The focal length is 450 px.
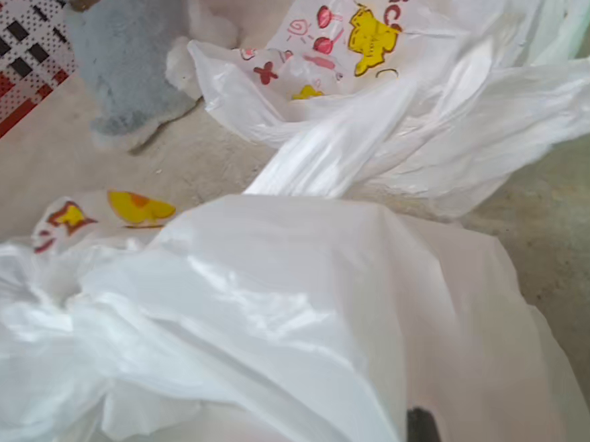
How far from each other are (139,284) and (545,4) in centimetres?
28.9

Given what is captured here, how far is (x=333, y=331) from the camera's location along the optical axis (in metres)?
0.091

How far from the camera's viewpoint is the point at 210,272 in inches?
4.34

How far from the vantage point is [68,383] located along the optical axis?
0.135 meters

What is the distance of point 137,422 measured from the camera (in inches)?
4.84

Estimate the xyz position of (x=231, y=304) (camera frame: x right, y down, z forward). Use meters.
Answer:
(-0.012, 0.017, 0.104)

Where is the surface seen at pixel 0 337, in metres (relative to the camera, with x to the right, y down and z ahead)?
(-0.078, 0.029, 0.148)

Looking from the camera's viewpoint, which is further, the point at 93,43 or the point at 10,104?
the point at 10,104

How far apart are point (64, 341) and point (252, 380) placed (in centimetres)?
6.1

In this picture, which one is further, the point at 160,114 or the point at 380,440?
the point at 160,114

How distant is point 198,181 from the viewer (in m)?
0.442

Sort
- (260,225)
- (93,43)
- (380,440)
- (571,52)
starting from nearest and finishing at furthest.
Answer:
(380,440) < (260,225) < (571,52) < (93,43)

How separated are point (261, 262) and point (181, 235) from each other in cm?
2.8

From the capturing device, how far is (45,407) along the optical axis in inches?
5.44

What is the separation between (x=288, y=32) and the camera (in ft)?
1.646

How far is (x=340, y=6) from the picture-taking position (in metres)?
0.444

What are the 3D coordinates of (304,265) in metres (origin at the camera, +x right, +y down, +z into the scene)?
(0.003, 0.009, 0.100)

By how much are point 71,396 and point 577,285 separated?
23.3 centimetres

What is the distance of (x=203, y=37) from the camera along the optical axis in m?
0.527

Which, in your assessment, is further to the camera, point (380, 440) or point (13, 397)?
point (13, 397)

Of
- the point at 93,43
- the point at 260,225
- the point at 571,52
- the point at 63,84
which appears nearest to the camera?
the point at 260,225
